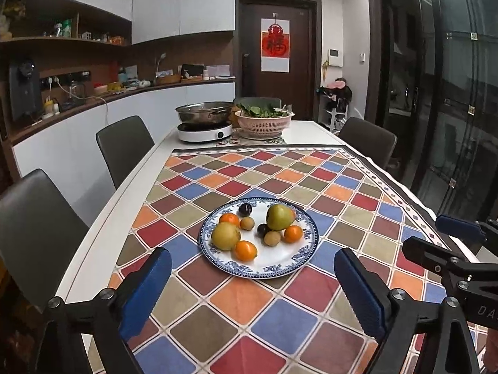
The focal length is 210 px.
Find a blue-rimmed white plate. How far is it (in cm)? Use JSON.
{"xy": [277, 261], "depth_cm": 34.1}
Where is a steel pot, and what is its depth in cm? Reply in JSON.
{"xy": [205, 114], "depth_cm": 81.2}
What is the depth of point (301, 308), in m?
0.265
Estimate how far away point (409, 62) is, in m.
1.696
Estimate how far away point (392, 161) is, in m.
1.861
